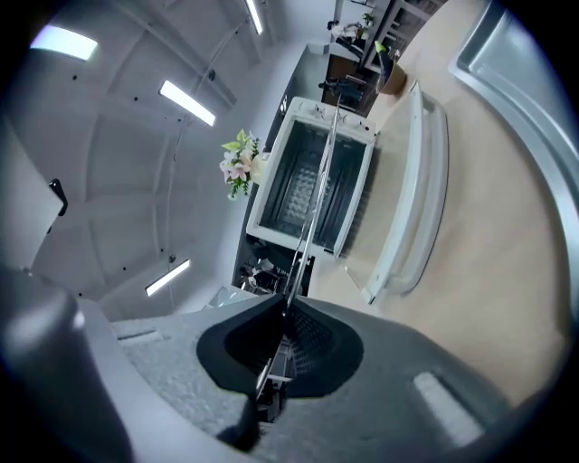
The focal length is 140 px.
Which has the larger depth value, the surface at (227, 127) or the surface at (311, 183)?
the surface at (227, 127)
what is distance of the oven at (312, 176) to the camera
375 millimeters
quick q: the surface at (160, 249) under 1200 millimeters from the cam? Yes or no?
no
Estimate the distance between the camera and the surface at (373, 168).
333 millimeters
